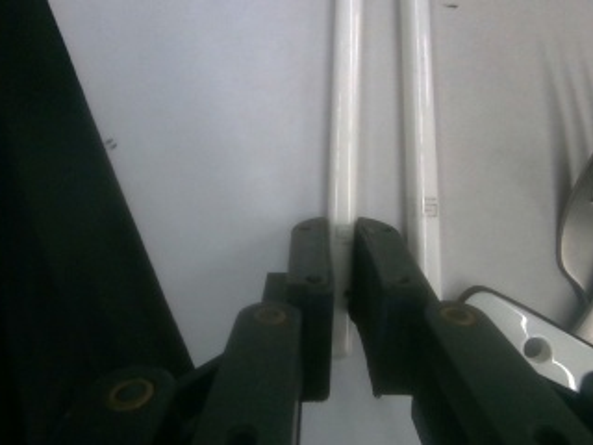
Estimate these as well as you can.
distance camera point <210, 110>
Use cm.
That's 10.7 cm.
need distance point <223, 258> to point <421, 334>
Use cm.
I get 5.9 cm.
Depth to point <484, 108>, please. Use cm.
Somewhere near 10.7 cm.
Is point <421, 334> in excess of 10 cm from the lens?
no
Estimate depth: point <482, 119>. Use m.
The depth is 0.107 m.
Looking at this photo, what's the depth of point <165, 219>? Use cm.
10.9 cm or so.
